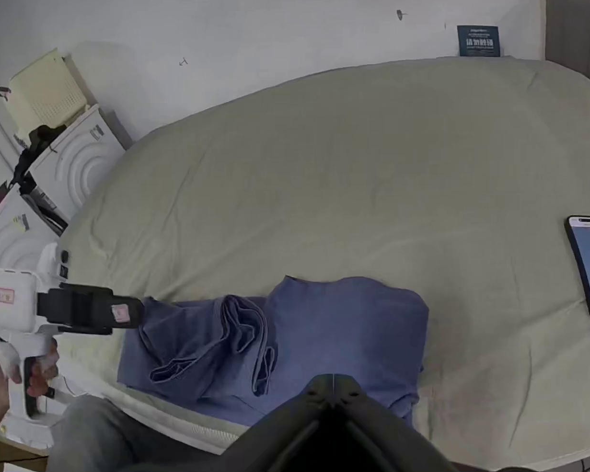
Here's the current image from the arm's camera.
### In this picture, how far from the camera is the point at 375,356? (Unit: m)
0.196 meters

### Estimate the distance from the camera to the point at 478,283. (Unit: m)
0.246 meters

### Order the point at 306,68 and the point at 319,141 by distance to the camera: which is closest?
The point at 319,141

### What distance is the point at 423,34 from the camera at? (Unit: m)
0.804 meters

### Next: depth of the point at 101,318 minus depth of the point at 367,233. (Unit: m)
-0.097 meters

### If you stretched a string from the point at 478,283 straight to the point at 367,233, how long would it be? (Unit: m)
0.153 meters

